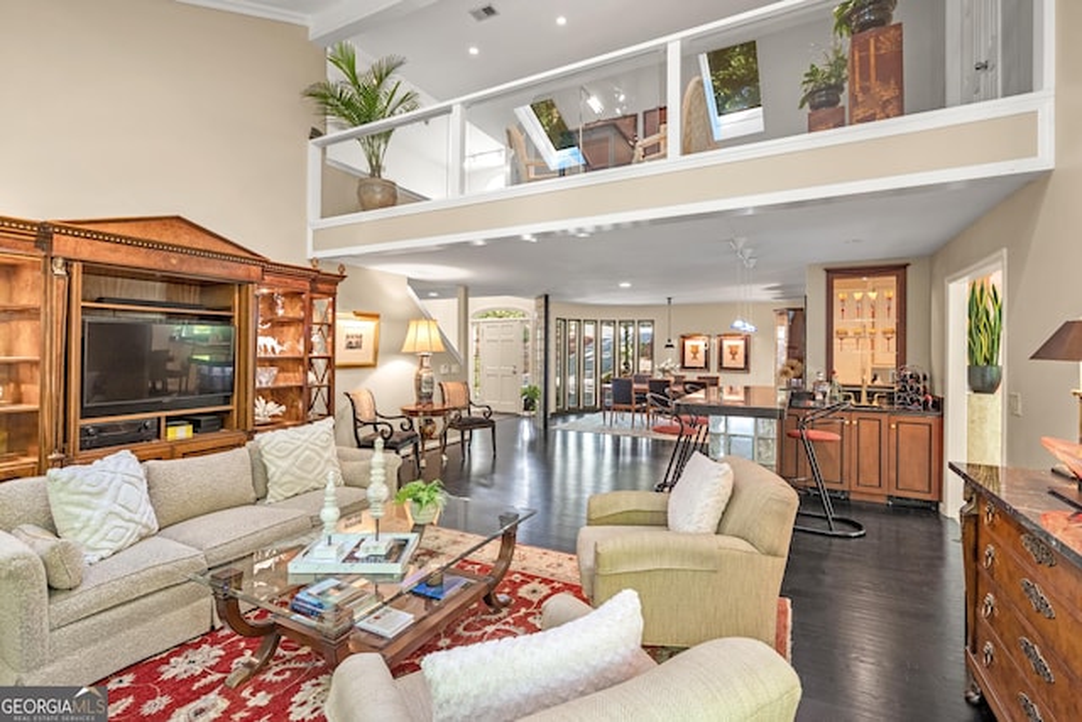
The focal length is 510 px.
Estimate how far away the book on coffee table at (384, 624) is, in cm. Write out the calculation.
Edge pixels: (355, 625), (414, 618)
Actual size ≈ 24.7 cm
Size in the image = √((414 − 355)² + (625 − 618)²) = 59 px
Distance from the camera = focal length × actual size ÷ size in the image = 510 × 24.7 ÷ 59 = 213.5 cm
